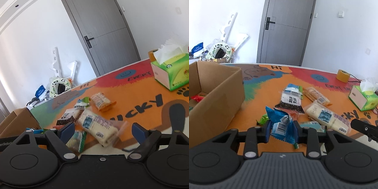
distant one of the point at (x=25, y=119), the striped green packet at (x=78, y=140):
The point at (x=25, y=119)
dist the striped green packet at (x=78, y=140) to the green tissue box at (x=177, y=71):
10.4 in
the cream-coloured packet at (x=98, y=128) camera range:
7.8 in
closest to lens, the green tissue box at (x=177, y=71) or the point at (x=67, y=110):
The green tissue box at (x=177, y=71)
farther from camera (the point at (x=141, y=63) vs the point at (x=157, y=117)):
The point at (x=141, y=63)
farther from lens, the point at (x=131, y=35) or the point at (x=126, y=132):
The point at (x=131, y=35)
